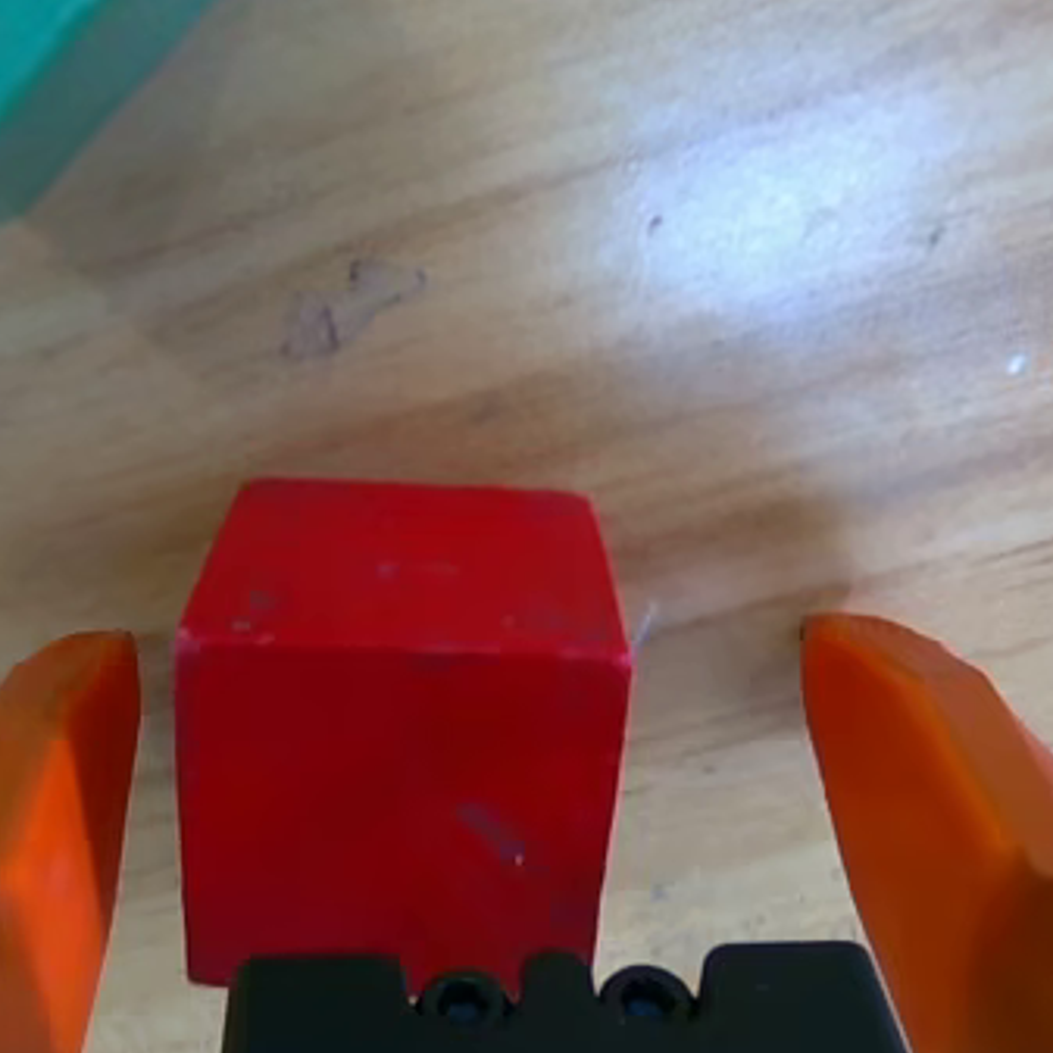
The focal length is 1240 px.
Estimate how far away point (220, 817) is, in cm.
11.1
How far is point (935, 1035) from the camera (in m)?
0.110
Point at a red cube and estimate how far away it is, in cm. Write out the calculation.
Position in the image: (404, 654)
Opposite edges: (175, 731), (622, 737)
Apparent span = √((622 - 175)² + (737 - 731)²) = 447 px
True span ≈ 3.9 cm
Distance = focal length × true span / apparent span = 1240 × 3.9 / 447 = 10.8 cm
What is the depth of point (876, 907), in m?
0.123
